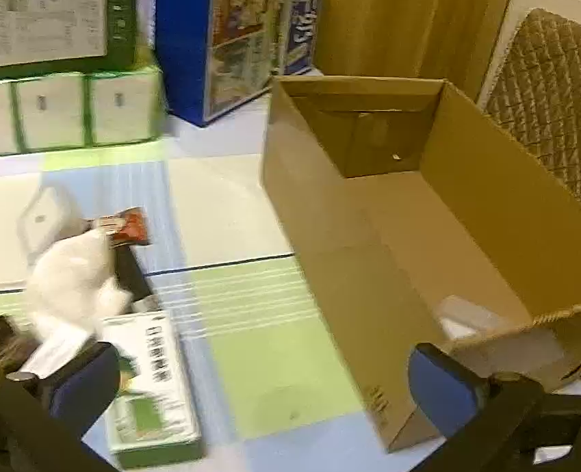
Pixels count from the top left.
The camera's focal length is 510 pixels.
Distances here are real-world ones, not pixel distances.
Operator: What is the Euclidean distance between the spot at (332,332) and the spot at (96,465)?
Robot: about 0.364 m
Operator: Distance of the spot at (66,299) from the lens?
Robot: about 0.370 m
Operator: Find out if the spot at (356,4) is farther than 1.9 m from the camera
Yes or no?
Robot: no
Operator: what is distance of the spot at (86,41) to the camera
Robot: about 0.495 m
